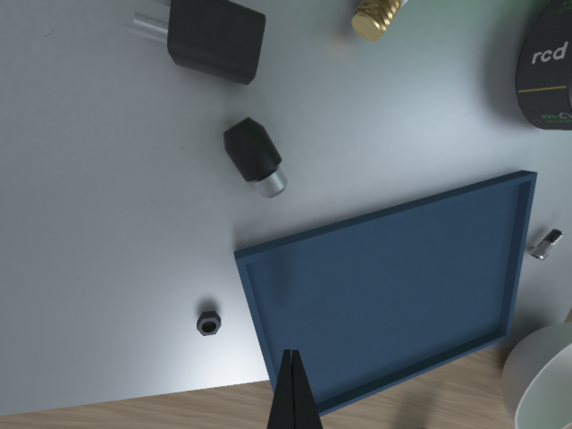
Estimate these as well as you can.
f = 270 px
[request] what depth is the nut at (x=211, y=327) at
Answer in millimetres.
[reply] about 169 mm
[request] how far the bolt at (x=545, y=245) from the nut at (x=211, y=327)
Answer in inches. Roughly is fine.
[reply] about 11 in
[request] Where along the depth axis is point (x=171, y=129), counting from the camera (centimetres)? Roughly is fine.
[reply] about 13 cm
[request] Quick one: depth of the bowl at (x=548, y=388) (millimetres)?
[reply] about 292 mm
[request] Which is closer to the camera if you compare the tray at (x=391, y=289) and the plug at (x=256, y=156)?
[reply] the plug
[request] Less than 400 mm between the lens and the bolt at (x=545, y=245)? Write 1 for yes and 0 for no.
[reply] 1
